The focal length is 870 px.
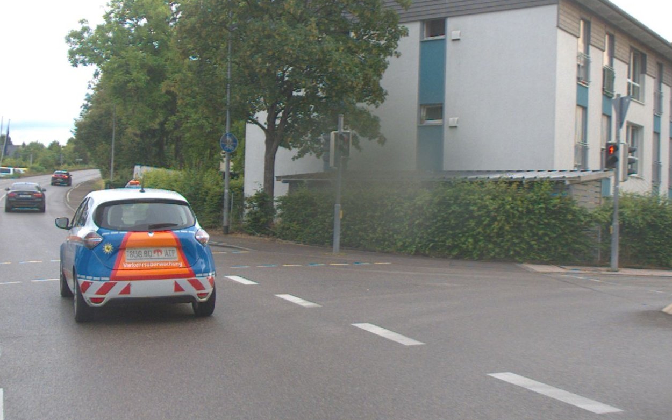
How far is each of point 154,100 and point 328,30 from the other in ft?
87.6

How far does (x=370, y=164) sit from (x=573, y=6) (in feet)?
28.6

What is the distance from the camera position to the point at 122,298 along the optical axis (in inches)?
377

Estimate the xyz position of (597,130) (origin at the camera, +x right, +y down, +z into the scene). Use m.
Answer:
(9.31, -2.68, 31.21)

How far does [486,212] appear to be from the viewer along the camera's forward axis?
23.0 metres

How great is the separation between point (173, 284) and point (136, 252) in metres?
0.54

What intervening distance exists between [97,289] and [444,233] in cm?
1480

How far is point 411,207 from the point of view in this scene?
23612mm

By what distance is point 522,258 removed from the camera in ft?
74.8

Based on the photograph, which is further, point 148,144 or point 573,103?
point 148,144

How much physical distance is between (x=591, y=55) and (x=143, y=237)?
22.7 metres

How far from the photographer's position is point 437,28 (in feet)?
109

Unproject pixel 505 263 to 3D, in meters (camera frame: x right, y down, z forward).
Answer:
(4.26, 1.28, 22.07)

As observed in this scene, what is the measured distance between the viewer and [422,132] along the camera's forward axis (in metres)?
30.7

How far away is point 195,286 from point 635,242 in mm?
16519

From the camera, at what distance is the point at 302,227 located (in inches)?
995

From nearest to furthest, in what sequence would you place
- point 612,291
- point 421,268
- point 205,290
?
1. point 205,290
2. point 612,291
3. point 421,268

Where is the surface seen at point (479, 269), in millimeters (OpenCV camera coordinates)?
(3325, 1308, 20196)

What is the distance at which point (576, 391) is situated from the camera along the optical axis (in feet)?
23.0

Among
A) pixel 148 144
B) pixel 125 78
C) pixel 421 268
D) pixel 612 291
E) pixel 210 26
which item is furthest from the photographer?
pixel 148 144

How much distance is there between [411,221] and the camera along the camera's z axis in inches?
924

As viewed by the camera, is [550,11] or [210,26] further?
[550,11]
